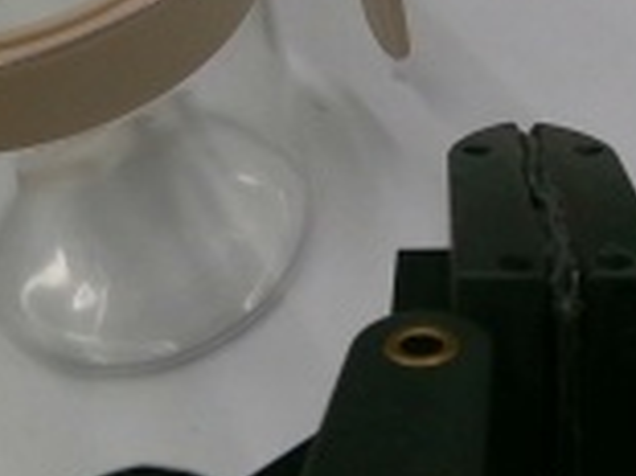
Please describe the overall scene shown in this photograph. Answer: A clear, rounded container with a tan band rests on a plain white surface. Dark gripper parts, one bearing a brass-coloured ring, occupy the lower right of the view. A small part of another tan shape is visible near the top edge.
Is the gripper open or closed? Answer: It appears closed.
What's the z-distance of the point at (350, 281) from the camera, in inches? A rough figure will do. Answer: The point at (350, 281) sits about 8 inches away.
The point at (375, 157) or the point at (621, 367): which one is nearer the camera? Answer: It's the point at (621, 367).
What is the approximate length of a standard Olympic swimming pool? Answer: A standard Olympic swimming pool is 50 metres long.
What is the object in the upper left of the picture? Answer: A clear container with a tan band
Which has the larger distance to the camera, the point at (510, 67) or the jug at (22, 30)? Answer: The point at (510, 67) is further.
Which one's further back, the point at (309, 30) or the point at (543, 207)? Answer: The point at (309, 30) is further.
